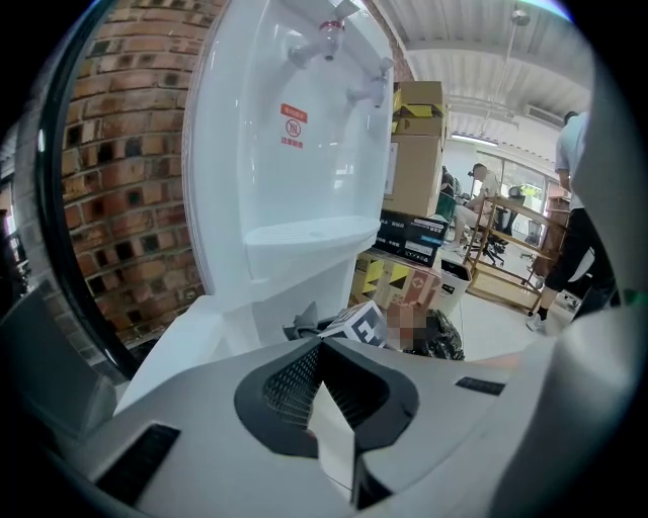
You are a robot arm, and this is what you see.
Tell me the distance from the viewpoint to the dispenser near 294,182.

15.2 cm

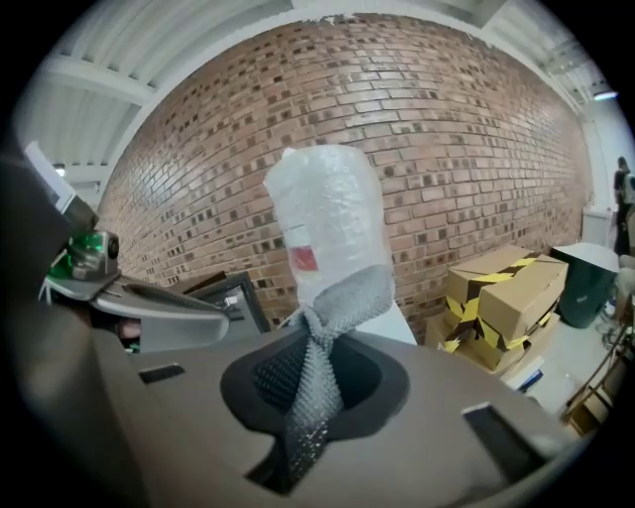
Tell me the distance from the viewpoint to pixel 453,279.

38.2 cm

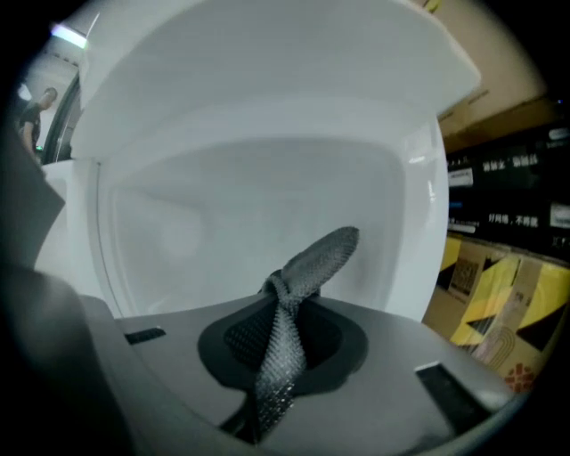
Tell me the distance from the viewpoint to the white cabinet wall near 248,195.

21.9 cm

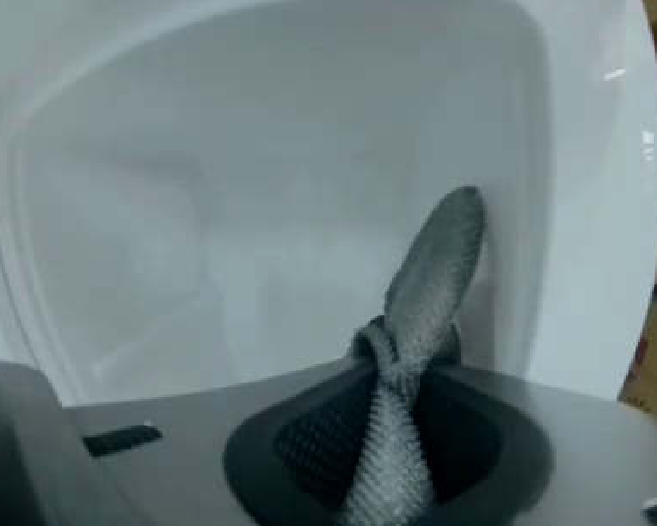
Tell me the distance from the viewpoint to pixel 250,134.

21.2 cm

